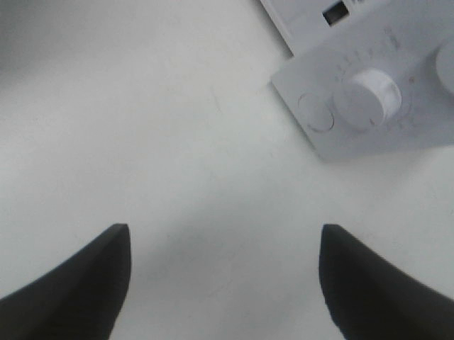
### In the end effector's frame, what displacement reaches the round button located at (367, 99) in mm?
right: 87 / up: 28 / forward: 108

